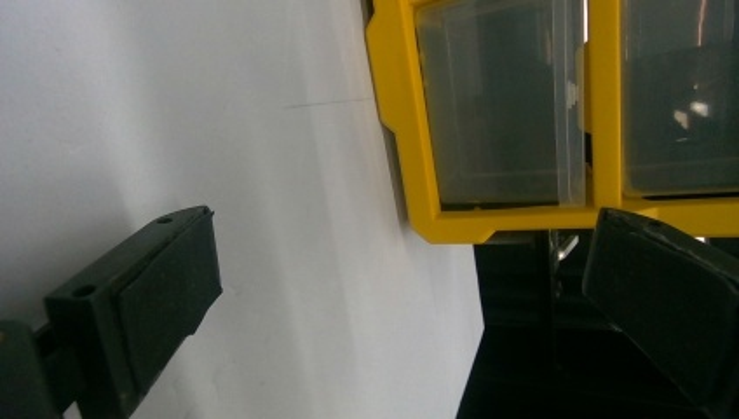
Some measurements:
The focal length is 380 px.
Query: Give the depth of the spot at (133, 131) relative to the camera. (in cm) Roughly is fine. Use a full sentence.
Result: The range from the camera to the spot at (133, 131) is 9 centimetres.
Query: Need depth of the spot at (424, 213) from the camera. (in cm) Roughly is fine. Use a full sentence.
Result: The estimated depth of the spot at (424, 213) from the camera is 23 centimetres.
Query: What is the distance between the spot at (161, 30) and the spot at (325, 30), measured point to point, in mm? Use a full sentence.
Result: The estimated distance from the spot at (325, 30) to the spot at (161, 30) is 88 millimetres.
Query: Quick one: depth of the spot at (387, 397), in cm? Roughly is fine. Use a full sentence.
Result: Seen from the camera, the spot at (387, 397) lies at a depth of 21 centimetres.
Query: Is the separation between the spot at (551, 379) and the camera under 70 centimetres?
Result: no
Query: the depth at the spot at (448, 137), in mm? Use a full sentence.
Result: Along the camera's viewing axis, the spot at (448, 137) is 219 millimetres out.
